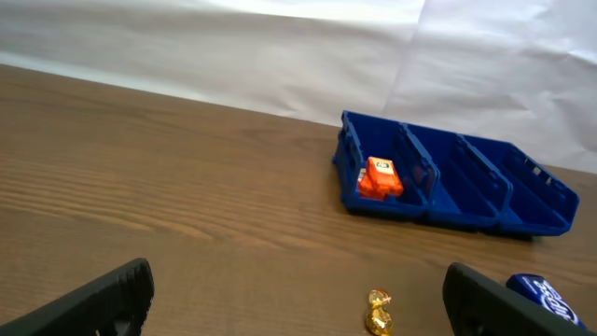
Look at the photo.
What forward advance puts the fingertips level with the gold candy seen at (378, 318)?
The gold candy seen at (378, 318): 10.8 cm.
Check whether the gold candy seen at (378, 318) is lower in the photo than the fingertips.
Yes.
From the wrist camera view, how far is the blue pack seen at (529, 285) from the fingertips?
The fingertips are 33.8 cm from the blue pack seen at (529, 285).
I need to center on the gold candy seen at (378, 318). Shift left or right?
Hmm, right.
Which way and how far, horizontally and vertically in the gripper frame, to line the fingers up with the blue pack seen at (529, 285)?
Aligning the claw with the blue pack seen at (529, 285) in the gripper's frame takes 23.6 cm right and 17.3 cm down.
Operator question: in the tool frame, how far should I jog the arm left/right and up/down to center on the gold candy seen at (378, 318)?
Aligning the claw with the gold candy seen at (378, 318) in the end effector's frame takes 6.7 cm right and 15.7 cm down.
